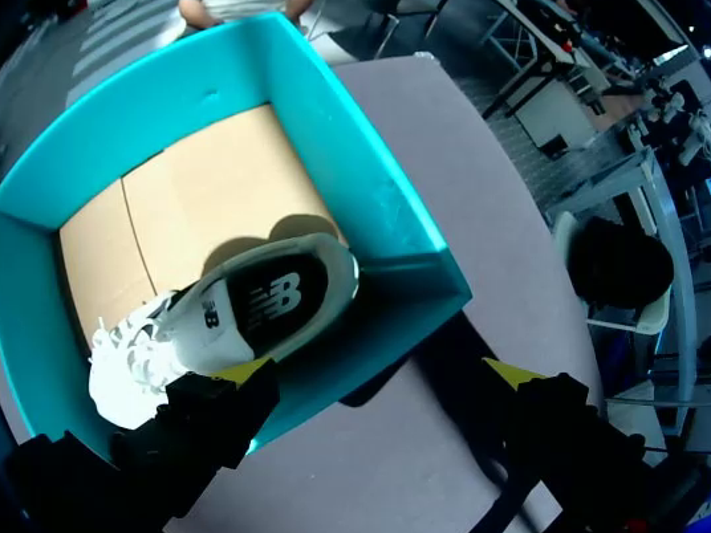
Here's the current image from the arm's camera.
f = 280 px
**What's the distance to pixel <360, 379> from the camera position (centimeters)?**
Approx. 14.2 cm

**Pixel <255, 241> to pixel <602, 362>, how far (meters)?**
Approx. 2.198 m

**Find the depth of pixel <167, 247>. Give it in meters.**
Approx. 0.246 m

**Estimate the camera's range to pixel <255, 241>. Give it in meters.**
Approx. 0.272 m

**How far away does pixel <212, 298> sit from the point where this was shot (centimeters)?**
Approx. 16.7 cm

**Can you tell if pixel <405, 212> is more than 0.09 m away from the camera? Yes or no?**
Yes

